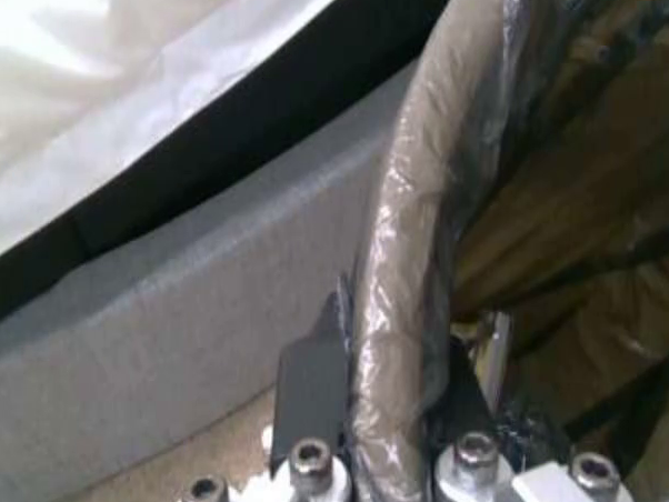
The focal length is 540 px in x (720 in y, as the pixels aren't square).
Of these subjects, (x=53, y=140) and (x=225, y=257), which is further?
(x=225, y=257)

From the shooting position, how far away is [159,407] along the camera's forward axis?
0.484 meters

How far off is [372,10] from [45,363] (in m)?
0.327

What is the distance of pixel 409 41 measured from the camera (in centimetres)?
48.5

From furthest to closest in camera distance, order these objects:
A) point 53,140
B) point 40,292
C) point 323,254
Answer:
point 323,254
point 40,292
point 53,140

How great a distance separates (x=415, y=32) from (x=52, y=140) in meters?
0.306

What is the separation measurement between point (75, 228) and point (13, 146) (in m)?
0.099

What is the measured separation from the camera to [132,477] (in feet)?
1.732

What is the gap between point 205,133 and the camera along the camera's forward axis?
398 millimetres

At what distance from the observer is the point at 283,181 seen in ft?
1.512

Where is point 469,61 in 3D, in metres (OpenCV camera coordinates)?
(0.030, -0.031, 0.125)

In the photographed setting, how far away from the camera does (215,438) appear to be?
0.543 m

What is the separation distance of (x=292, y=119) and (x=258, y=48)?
0.099m

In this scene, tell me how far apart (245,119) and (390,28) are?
0.446 ft

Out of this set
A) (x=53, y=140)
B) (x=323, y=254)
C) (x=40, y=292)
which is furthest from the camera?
(x=323, y=254)

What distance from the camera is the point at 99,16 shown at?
0.935 ft

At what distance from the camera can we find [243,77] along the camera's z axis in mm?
383

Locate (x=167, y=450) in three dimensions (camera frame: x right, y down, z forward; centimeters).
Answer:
(-16.7, 15.0, 53.0)

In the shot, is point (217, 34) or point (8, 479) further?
point (8, 479)

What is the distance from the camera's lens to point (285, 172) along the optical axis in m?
0.463

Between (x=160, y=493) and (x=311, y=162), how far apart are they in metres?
0.285

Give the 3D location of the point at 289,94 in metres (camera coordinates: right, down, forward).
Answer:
(-0.035, -0.089, 0.425)
